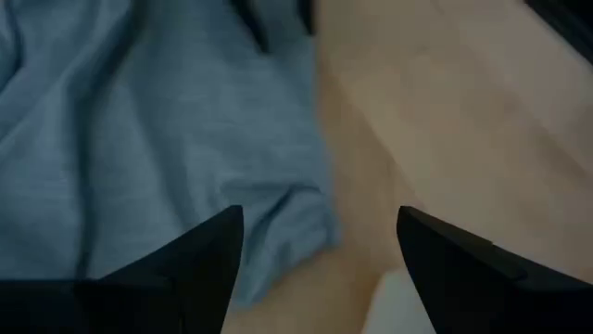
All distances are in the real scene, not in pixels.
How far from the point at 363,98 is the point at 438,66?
0.060m

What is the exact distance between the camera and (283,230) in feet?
0.576

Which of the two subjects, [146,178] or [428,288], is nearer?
[428,288]

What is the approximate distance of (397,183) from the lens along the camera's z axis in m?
0.184

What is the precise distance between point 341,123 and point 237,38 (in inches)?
3.95

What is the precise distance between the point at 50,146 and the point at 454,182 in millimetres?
260

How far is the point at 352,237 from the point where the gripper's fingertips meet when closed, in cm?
7.1

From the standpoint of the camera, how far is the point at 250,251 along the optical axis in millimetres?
172

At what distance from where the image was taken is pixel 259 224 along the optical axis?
0.178m

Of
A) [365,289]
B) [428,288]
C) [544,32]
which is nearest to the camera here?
[428,288]

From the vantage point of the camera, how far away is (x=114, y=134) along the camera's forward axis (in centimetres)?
20.4

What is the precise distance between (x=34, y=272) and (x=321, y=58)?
0.227 m

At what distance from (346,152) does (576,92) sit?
160 mm

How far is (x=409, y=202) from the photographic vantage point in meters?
0.180

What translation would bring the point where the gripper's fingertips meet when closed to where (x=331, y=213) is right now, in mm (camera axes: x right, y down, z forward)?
(9, 7, 70)

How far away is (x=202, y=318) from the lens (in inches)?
2.82

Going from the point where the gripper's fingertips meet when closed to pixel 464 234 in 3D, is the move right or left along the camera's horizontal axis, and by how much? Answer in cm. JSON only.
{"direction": "right", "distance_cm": 3.6}

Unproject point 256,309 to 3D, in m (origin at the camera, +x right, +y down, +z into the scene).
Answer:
(-0.023, 0.077, 0.164)

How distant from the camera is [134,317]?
4.6 centimetres

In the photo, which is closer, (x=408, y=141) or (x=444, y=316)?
(x=444, y=316)

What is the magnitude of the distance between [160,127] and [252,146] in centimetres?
6.7

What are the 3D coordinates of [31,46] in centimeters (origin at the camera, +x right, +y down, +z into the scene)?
(-20.4, -9.4, 22.7)

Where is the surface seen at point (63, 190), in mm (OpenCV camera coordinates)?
(-150, 13, 188)

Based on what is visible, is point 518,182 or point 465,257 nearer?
point 465,257

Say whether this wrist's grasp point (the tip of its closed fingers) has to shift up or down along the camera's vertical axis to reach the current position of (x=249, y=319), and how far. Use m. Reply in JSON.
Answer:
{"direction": "down", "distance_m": 0.062}

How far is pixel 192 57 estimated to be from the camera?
220 millimetres

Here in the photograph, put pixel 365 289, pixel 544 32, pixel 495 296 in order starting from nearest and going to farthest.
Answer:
pixel 495 296 < pixel 365 289 < pixel 544 32
